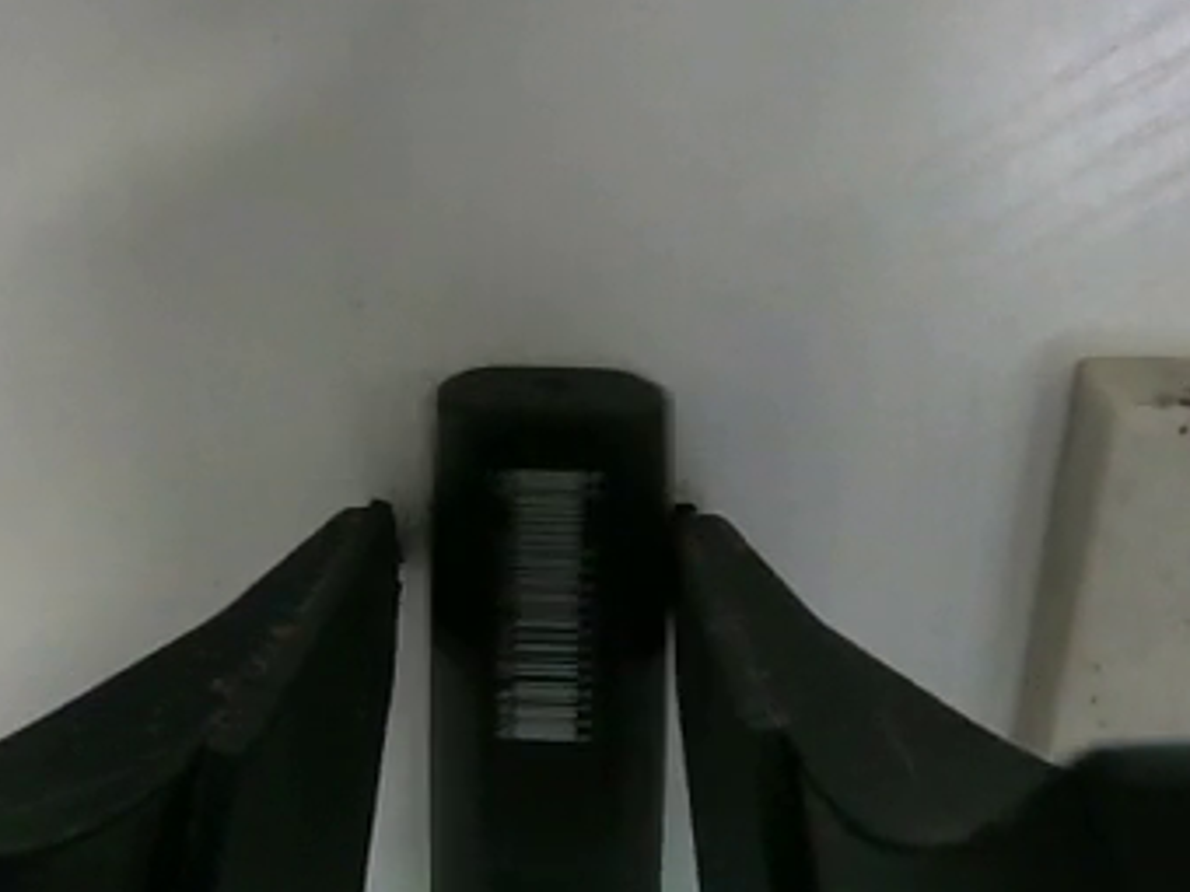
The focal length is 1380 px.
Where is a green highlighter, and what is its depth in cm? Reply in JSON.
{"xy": [551, 505], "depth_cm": 13.3}
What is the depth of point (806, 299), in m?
0.137
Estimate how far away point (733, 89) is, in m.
0.129
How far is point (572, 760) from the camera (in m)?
0.143
